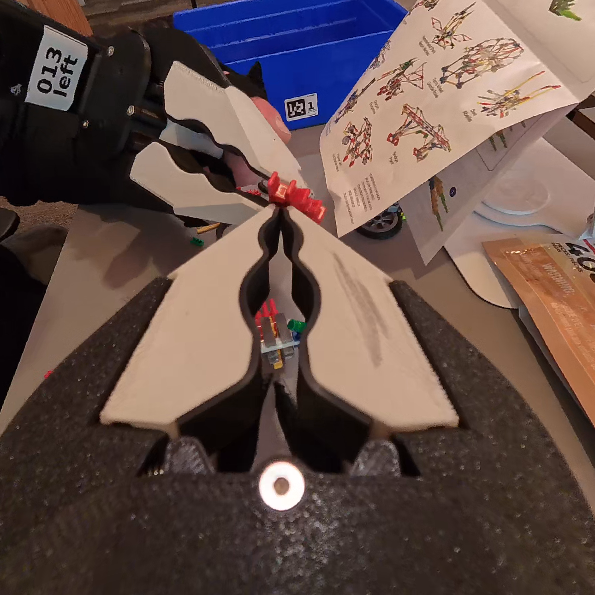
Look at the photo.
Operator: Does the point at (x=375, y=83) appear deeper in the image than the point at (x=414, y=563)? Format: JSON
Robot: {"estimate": true}
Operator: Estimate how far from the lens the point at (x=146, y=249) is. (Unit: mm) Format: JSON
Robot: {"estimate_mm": 366}
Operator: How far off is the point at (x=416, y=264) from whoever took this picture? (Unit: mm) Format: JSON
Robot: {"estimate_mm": 327}
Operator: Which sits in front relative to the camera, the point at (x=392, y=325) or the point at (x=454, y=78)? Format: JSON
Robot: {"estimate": "point at (x=392, y=325)"}
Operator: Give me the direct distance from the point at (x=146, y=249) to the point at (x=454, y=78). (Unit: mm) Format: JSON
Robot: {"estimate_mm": 303}
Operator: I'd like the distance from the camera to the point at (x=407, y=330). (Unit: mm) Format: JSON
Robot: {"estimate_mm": 84}
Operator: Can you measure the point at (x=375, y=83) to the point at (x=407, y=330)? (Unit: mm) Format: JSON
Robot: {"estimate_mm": 255}
